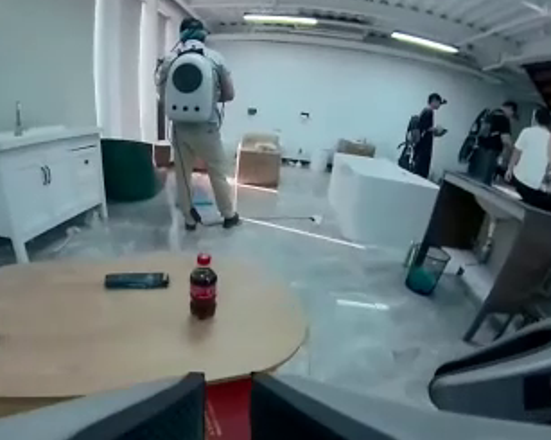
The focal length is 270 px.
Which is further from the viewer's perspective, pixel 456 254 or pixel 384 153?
pixel 384 153

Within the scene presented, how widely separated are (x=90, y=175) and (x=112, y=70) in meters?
1.517

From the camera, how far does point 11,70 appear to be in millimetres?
1318

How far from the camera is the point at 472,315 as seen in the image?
1531 mm

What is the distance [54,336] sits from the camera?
1.418ft

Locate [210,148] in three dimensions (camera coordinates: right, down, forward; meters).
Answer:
(-0.451, -0.520, 1.886)

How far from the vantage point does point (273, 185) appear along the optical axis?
148.92 inches

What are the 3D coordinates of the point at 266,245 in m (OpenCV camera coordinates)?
(-0.066, 0.188, 2.045)

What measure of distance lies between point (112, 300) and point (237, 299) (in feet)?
1.059

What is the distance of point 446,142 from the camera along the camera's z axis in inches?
216.59

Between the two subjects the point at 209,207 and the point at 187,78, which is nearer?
the point at 187,78

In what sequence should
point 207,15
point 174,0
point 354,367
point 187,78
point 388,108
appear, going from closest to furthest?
point 354,367
point 187,78
point 174,0
point 207,15
point 388,108

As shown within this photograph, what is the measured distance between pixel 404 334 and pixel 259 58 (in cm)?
567.3

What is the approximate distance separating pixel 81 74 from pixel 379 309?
128.51 inches

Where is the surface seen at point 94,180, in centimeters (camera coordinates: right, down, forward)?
(-144.5, -34.7, 189.9)

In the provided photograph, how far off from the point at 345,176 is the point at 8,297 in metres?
2.623

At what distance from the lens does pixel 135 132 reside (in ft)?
11.164

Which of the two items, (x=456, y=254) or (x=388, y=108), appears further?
(x=388, y=108)

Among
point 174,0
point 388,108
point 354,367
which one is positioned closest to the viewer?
point 354,367

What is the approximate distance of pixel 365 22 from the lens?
4.328 m

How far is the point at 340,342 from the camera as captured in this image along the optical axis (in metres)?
1.190

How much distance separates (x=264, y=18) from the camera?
164.04 inches

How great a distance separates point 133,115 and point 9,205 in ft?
8.609
